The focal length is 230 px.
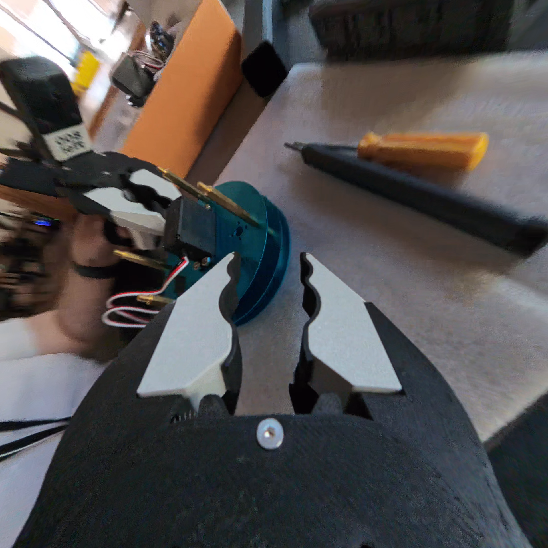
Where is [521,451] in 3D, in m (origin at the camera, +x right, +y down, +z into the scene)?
(0.094, 0.067, 0.087)

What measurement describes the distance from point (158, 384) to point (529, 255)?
144mm

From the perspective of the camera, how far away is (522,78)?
12.2 cm

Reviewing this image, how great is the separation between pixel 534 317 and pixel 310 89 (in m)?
0.25

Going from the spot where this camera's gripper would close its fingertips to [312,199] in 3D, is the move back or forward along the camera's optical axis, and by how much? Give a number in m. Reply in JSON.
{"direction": "forward", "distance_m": 0.032}

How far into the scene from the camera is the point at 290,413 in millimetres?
146

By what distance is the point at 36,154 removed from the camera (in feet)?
9.77

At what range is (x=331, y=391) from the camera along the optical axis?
0.223 feet

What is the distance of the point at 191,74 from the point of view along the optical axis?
0.30 metres

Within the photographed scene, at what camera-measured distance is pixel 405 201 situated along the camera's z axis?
12.9 cm

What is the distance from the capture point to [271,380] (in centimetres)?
16.1

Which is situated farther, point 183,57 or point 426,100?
point 183,57

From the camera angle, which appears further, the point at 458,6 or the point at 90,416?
the point at 458,6

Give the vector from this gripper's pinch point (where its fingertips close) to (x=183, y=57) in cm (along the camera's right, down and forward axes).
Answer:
(-11.1, -25.6, 13.3)

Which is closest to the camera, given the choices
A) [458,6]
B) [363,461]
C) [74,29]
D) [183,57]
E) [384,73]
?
[363,461]

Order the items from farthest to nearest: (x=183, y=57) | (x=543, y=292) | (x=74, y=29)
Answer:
(x=74, y=29)
(x=183, y=57)
(x=543, y=292)

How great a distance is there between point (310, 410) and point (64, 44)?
23.280 feet

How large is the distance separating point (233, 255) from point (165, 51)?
467mm

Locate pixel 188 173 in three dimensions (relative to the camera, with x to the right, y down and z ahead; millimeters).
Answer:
(-134, -157, 361)

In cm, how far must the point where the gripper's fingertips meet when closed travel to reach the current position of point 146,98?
38.3

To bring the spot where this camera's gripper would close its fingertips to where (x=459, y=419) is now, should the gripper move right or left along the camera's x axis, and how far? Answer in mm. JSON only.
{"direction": "right", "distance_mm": 47}

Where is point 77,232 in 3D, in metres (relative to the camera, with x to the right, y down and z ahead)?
(-0.238, -0.051, 0.279)

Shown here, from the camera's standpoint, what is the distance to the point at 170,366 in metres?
0.07

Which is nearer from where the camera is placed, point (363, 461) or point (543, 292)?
point (363, 461)

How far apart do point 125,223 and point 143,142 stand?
6.35 inches

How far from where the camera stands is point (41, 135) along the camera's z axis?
21.1cm
